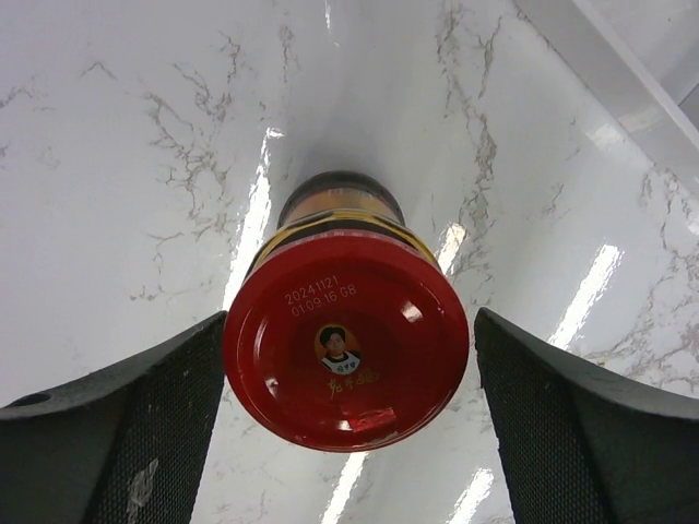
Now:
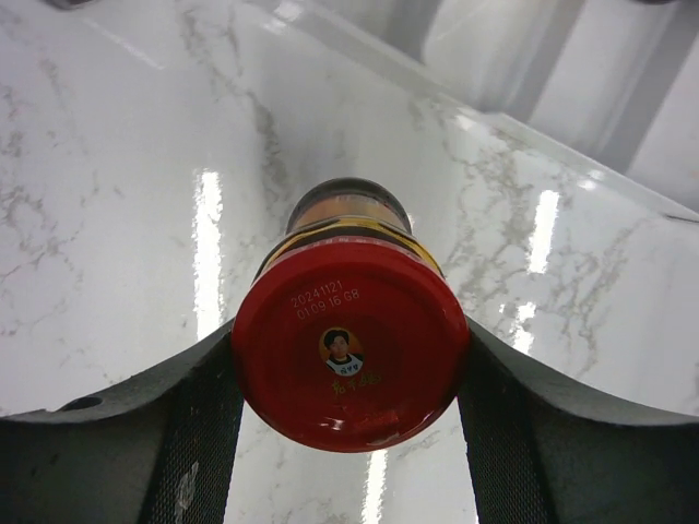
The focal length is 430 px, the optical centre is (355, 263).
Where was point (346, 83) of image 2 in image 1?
[587, 135]
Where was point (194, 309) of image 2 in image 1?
hidden
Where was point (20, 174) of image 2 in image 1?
[216, 139]
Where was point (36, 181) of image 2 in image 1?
[229, 151]
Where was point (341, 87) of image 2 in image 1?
[580, 138]
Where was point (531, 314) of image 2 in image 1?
hidden
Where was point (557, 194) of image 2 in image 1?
out of view
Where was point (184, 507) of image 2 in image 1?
on the gripper
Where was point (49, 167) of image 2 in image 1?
[247, 140]
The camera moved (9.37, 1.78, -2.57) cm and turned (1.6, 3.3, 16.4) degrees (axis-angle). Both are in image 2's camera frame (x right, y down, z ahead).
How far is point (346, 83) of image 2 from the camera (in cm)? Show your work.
Same point in image 1: (587, 135)
Lens distortion: small
Corrected for the turn = (587, 135) rotated by (-1.6, -3.3, -16.4) degrees = (513, 96)
Shift in x = 513 - 346 = 167 px
Pixels from centre = 513 - 355 = 158 px
Depth = (focal length × move right - pixels from centre × move ahead) / shift = (430 × 9.37 - 158 × (-2.57)) / 167 = (4029.1 - (-406.06)) / 167 = 4435.16 / 167 = 26.6 cm
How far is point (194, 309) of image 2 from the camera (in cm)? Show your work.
Same point in image 1: hidden, so can't triangulate
Depth by eye ≈ 28.4 cm
